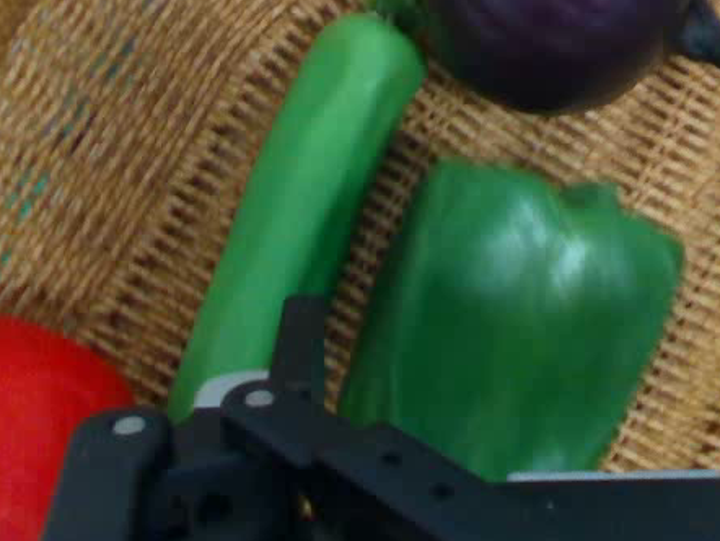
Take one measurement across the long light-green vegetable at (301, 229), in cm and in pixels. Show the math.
Real size ≈ 3.0 cm
Edge pixels: (241, 204), (348, 249)
Size in the image = √((348 - 241)² + (249 - 204)²) = 116 px
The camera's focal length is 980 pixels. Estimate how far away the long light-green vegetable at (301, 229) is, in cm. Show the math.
Distance from the camera = focal length · real size / size in the image = 980 · 3.0 / 116 = 25.3 cm
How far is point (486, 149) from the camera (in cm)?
28.6
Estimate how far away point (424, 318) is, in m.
0.206
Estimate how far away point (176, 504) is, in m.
0.129
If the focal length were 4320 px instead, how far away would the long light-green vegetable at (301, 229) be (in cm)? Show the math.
Distance from the camera = focal length · real size / size in the image = 4320 · 3.0 / 116 = 111.7 cm
